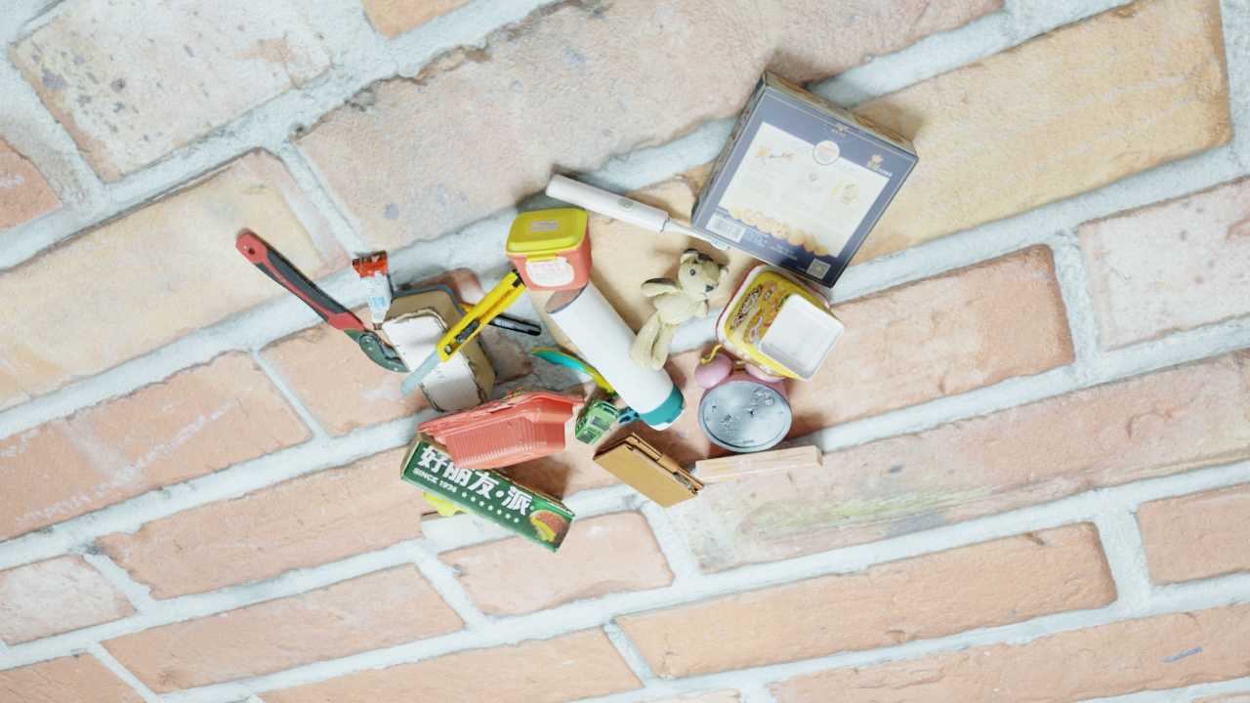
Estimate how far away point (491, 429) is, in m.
1.12
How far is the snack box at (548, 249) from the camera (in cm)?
104.0
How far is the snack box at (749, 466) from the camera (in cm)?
118.7
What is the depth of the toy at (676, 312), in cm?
106.1
